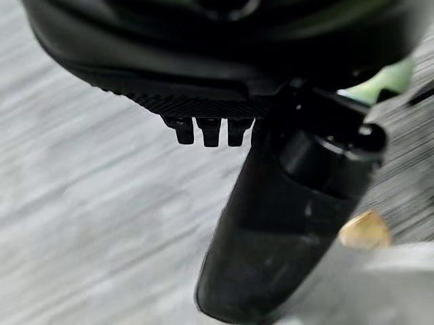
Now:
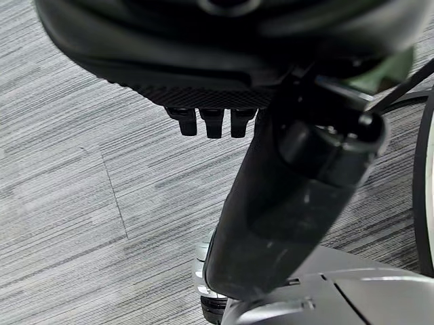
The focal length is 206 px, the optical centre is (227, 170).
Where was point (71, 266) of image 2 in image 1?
[140, 264]
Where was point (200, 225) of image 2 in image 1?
hidden
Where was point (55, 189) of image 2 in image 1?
[107, 186]
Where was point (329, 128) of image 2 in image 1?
on the gripper
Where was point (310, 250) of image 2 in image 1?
on the gripper
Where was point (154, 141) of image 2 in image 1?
hidden
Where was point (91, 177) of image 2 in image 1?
[147, 171]
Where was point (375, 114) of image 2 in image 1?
on the gripper
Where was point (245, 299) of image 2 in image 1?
on the gripper
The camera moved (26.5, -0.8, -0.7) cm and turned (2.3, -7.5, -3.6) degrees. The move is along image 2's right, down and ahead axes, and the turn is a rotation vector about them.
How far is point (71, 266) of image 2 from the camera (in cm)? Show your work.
In image 1: (140, 264)
Lens distortion: small
With the camera's turn undone = (140, 264) rotated by (-2.3, 7.5, 3.6) degrees = (163, 265)
Parallax in x = 163 - 71 = 92 px
Pixels from centre = 163 - 227 = -64 px
Depth = (focal length · move right - pixels from centre · move ahead) / parallax = (206 · 26.5 - (-64) · (-0.7)) / 92 = (5459 - 44.8) / 92 = 5414.2 / 92 = 58.9 cm
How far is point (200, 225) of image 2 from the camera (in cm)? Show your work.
In image 1: hidden, so can't triangulate
Depth ≈ 58.9 cm
